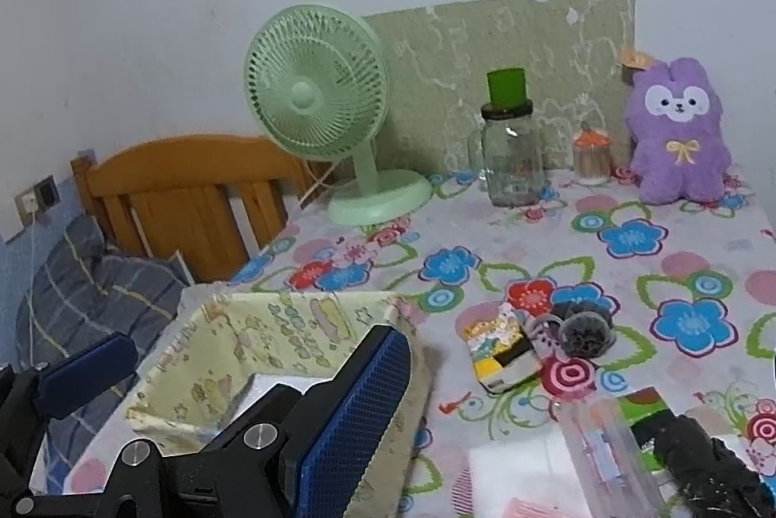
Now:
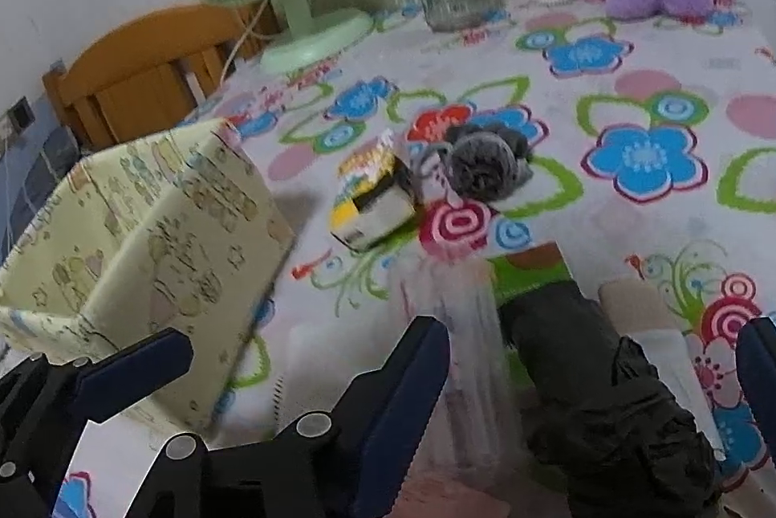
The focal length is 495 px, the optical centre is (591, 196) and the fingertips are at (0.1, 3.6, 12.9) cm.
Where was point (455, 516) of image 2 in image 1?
out of view
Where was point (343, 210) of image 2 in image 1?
[487, 364]
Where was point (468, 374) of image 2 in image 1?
[626, 466]
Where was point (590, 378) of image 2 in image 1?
[703, 458]
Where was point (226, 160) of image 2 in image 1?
[402, 326]
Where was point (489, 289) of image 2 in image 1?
[622, 417]
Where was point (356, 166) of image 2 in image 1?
[485, 331]
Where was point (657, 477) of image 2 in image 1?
[747, 502]
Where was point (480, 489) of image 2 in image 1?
out of view
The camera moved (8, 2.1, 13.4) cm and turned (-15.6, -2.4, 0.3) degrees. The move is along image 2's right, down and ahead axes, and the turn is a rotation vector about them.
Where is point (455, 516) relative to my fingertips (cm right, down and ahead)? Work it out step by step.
In image 1: out of view, so can't triangulate
Depth by eye ≈ 15.1 cm
Right of the camera ≈ -5.1 cm
Down from the camera ≈ 11.9 cm
From the fingertips = (right, down, depth) - fingertips = (-5.1, 11.9, 15.1) - (0.1, 3.6, 12.9) = (-5.2, 8.3, 2.2) cm
Between the fingers? no
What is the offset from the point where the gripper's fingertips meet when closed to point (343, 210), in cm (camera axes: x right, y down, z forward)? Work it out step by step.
In image 1: (487, 364)
Lens distortion: too large to triangulate
Depth by eye ≈ 26.5 cm
Right of the camera ≈ -14.5 cm
Down from the camera ≈ 0.8 cm
From the fingertips = (right, down, depth) - fingertips = (-14.5, 0.8, 26.5) - (0.1, 3.6, 12.9) = (-14.6, -2.8, 13.6) cm
Between the fingers? no
